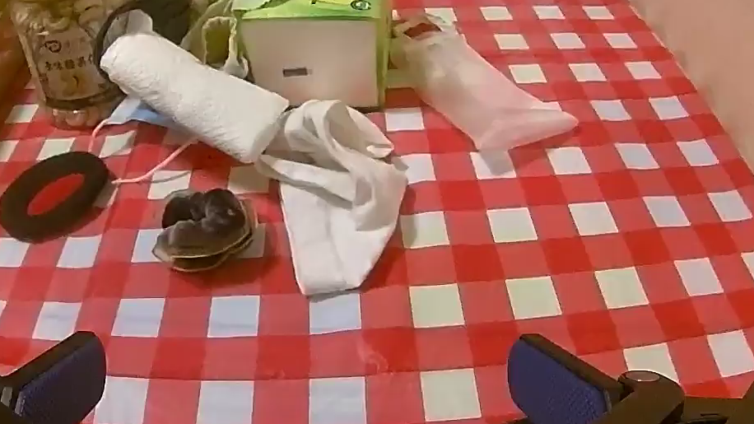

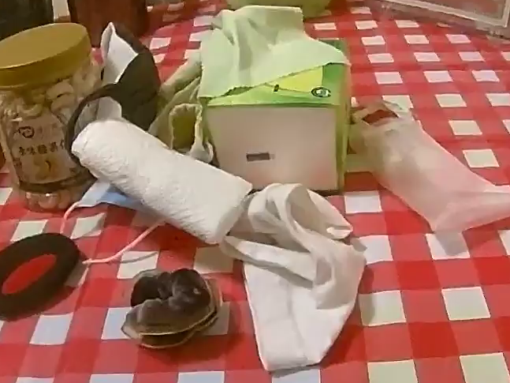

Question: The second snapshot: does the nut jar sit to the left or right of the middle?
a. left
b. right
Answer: a

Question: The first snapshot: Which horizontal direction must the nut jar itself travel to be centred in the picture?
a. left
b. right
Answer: b

